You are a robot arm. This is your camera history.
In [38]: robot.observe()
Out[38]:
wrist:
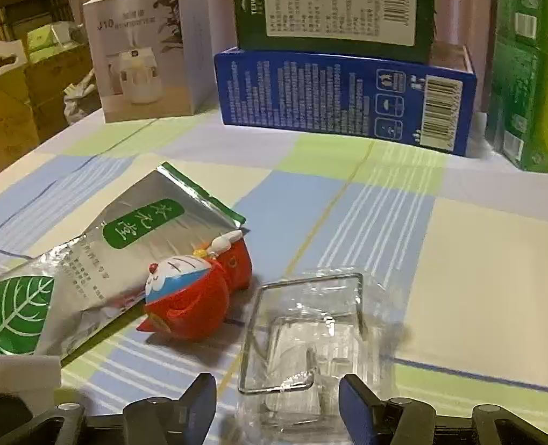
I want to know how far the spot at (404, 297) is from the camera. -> approx. 22.8 centimeters
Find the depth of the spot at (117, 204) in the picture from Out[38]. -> approx. 25.6 centimeters
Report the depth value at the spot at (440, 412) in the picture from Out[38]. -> approx. 16.2 centimeters
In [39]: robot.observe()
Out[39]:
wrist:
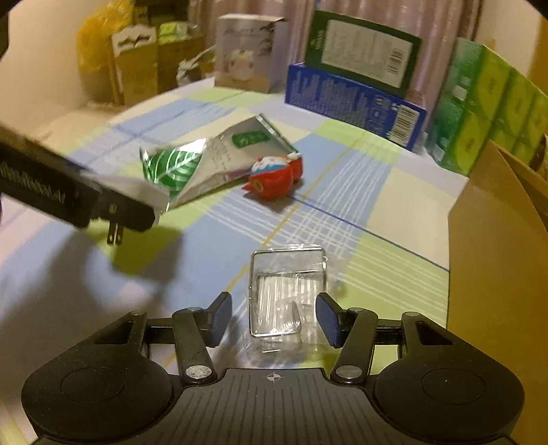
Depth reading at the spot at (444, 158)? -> approx. 39.4 centimeters
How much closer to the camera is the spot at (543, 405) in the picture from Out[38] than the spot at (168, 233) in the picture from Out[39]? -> 7.0 centimeters
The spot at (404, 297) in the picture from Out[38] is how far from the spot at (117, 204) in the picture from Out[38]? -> approx. 19.3 centimeters
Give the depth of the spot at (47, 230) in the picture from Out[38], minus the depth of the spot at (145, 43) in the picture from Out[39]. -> -72.6 centimeters
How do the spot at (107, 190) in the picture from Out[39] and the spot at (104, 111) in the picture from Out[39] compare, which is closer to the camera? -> the spot at (107, 190) in the picture from Out[39]
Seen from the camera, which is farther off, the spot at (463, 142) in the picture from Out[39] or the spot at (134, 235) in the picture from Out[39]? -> the spot at (463, 142) in the picture from Out[39]
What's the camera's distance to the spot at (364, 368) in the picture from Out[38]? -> approx. 14.0 centimeters
